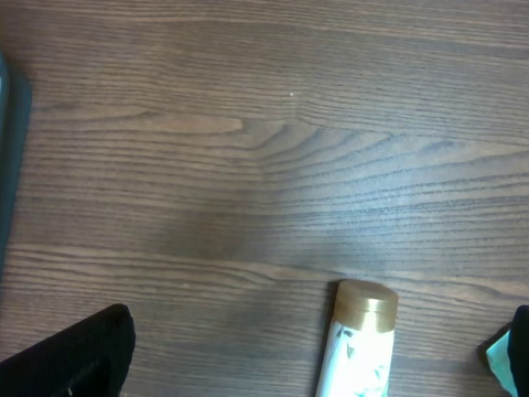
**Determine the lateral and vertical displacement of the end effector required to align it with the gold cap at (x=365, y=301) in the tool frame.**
Right: 3.6 cm, then down: 10.9 cm.

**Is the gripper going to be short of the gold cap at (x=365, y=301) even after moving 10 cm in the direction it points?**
Yep.

